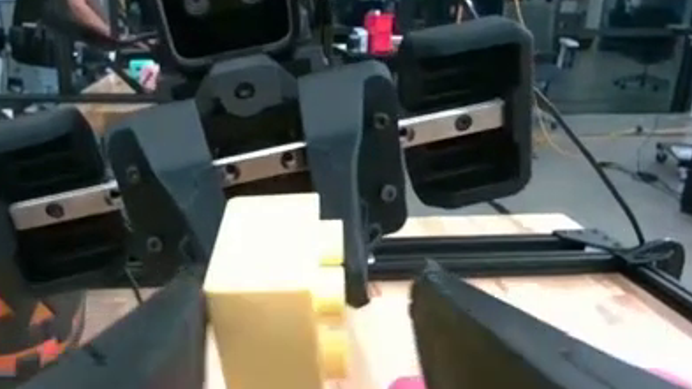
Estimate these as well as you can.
Prompt: Guess how far the spot at [671, 243] is from the lens. Tell me briefly.
Response: Maybe 26.4 in.

Prompt: Guess how far the spot at [14, 101] is from the lens. Tell me briefly.
Response: Maybe 58.3 in.

Prompt: Guess how far the spot at [544, 254] is from the lens. Tell me briefly.
Response: Maybe 26.3 in.

Prompt: Guess how far the spot at [310, 321] is from the lens. Tell me briefly.
Response: Maybe 3.8 in.

Prompt: Guess how far the spot at [668, 115] is from the lens. Tell me briefly.
Response: Maybe 211.7 in.

Prompt: Guess how far the spot at [303, 234] is from the lens. Tell me briefly.
Response: Maybe 4.2 in.

Prompt: How far back from the lens is the spot at [161, 169]? Tell me briefly.
Response: It's about 6.0 in away.

